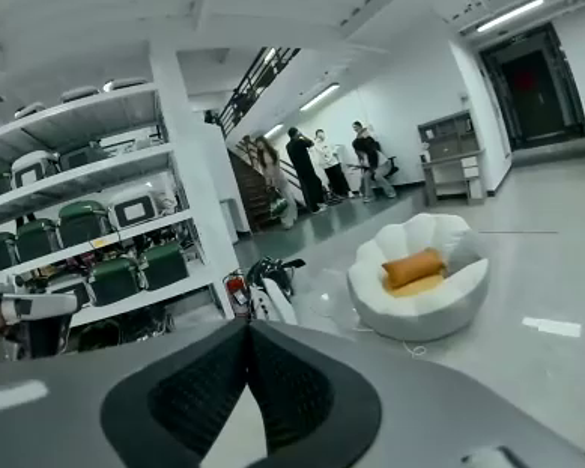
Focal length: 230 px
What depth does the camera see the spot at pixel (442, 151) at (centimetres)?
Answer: 322.5 centimetres
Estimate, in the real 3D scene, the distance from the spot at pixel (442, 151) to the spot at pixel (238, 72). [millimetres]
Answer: 6603 millimetres
